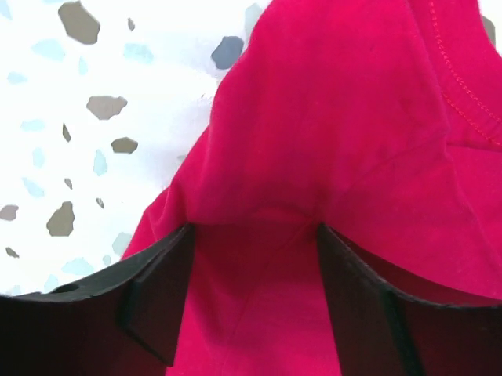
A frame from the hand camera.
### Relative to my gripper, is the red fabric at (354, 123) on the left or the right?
Right.

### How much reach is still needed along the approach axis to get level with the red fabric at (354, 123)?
0.021 m.

